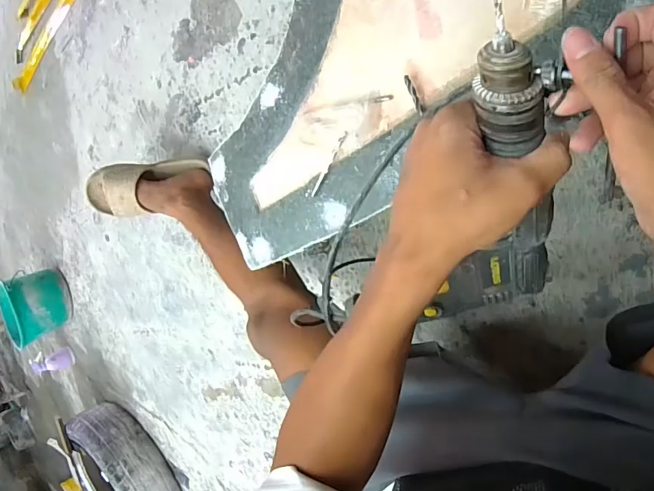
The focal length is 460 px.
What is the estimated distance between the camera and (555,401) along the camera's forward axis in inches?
14.67

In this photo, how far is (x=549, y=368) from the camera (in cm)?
65.1

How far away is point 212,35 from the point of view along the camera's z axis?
87.5 centimetres

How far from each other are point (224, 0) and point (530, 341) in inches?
33.88

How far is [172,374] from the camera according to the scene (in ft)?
4.000

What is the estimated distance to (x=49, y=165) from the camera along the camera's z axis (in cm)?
142.4

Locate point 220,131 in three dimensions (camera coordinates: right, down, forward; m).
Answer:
(-0.220, -0.233, 0.906)

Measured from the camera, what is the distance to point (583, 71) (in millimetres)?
193

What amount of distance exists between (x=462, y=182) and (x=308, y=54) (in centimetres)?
37.0

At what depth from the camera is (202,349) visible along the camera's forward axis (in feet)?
3.623

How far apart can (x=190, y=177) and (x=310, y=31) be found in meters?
0.432

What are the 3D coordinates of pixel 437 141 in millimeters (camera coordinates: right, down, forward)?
(64, -62, 263)

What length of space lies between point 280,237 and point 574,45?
48.4cm

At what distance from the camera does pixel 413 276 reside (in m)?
0.269

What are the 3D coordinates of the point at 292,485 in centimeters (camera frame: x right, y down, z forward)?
(-2.9, 16.8, 29.7)

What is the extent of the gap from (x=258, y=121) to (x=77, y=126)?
0.950 metres

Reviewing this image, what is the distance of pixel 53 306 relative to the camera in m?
1.476
